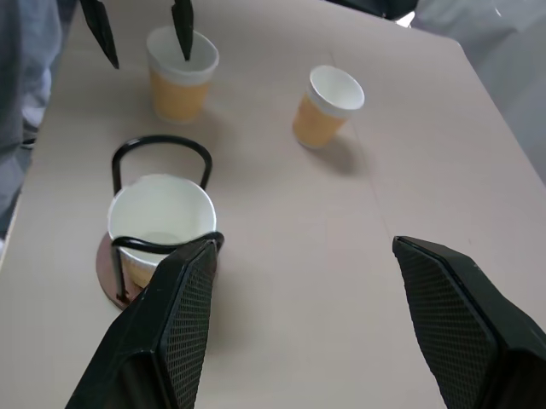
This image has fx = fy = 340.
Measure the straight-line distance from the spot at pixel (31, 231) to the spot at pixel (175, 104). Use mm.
approximately 176 millimeters
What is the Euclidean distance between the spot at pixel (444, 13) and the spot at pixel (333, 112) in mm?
approximately 868 millimeters
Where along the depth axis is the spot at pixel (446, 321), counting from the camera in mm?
approximately 74 millimeters
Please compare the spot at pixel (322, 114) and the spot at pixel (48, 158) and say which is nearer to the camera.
the spot at pixel (48, 158)
